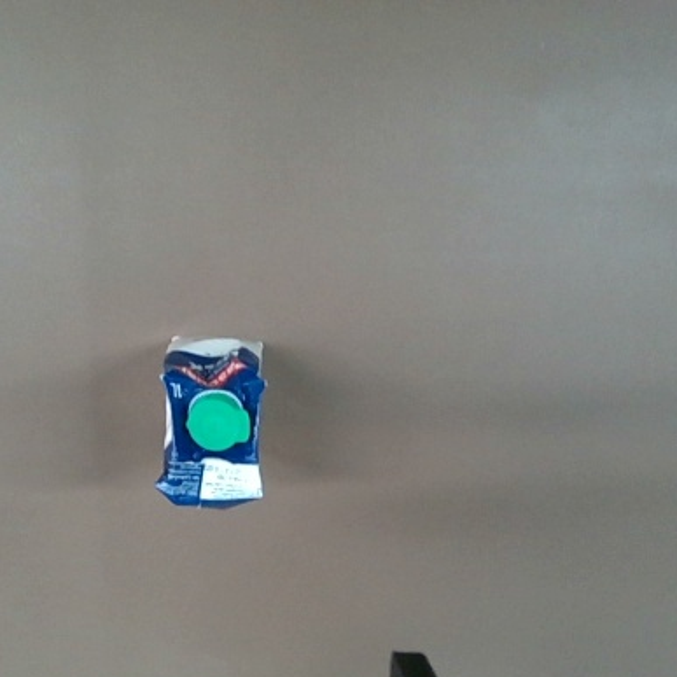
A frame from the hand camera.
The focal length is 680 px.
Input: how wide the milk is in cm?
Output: 5.1 centimetres
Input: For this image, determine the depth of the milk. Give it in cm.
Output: 37.6 centimetres
